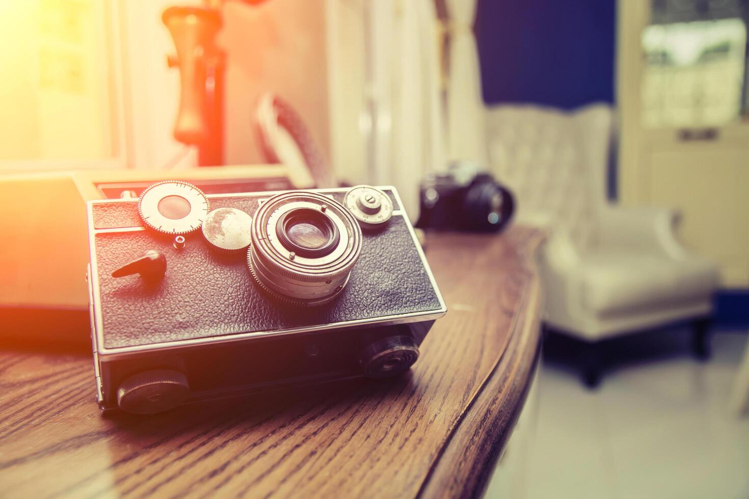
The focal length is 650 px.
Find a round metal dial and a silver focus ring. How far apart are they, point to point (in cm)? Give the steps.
Round metal dial: pixel (173, 207), depth ≈ 25.5 cm
Silver focus ring: pixel (299, 263), depth ≈ 23.8 cm
Gap across the image ≈ 5.6 cm
Depth gap = 25.5 − 23.8 = 1.7 cm
Distance = √(gap across the image² + depth gap²) = √(5.6² + 1.7²) = 5.9 cm
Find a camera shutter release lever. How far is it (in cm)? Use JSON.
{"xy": [144, 266], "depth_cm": 23.5}
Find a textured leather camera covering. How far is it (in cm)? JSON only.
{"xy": [235, 293], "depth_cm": 24.8}
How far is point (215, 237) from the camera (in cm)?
25.3
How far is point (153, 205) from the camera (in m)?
0.25
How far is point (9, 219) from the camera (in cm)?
30.6
